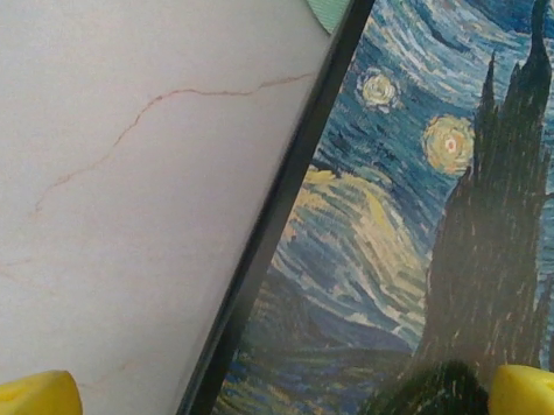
Comparing how far the spot at pixel (1, 117) and the starry box at (449, 236) are from the camera, the farther is the spot at pixel (1, 117).
How much farther the spot at pixel (14, 36) is than the spot at pixel (74, 400) from the camera: 91 mm.
The distance from the camera to the spot at pixel (425, 349) is 94 mm.
The spot at pixel (51, 286) lies at roughly 160 mm from the camera.
From where the picture was taken, the spot at pixel (510, 171) is about 110 mm away.
distance from the spot at pixel (74, 400) to the spot at pixel (51, 286) is roughly 79 mm
The starry box at (449, 236) and the spot at pixel (510, 171) sit about 25 mm from each other.
